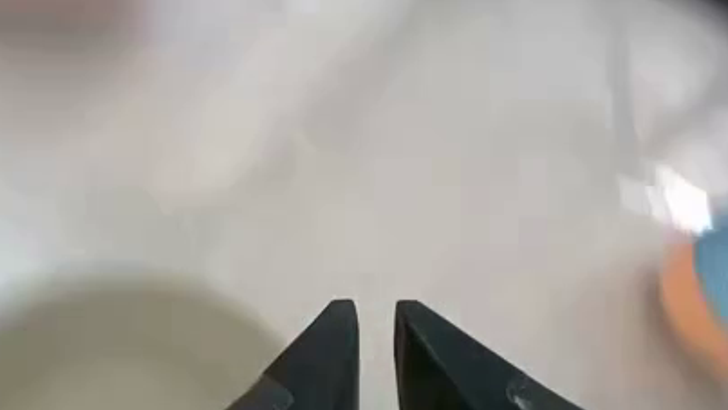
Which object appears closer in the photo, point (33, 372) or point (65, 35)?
point (33, 372)

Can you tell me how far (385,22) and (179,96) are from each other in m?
0.204

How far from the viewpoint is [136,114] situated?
15.48 inches

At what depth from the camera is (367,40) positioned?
0.510 metres

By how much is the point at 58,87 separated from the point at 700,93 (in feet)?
2.019

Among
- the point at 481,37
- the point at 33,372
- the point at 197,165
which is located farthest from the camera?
the point at 481,37

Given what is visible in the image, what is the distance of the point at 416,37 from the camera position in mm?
531

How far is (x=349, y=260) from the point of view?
0.399 m

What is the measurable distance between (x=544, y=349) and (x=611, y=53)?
0.345 m

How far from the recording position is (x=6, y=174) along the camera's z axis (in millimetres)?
336

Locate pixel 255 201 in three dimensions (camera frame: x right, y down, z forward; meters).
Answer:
(-0.074, -0.002, 0.395)

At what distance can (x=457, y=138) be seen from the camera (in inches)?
19.44

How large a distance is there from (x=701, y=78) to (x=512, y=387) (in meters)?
0.694

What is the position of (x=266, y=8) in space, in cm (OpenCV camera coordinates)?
(-8.3, -16.5, 49.1)

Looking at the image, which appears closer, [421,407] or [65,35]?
[421,407]

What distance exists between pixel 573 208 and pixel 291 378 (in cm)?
46.7

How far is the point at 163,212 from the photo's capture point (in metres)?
0.364

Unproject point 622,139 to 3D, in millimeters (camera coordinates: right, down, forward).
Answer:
(238, -60, 563)

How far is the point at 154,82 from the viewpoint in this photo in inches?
16.27

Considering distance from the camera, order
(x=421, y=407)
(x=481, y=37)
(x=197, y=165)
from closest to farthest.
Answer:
(x=421, y=407) < (x=197, y=165) < (x=481, y=37)

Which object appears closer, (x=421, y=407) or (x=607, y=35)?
(x=421, y=407)

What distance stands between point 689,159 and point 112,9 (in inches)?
20.95

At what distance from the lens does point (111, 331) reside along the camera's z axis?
313mm
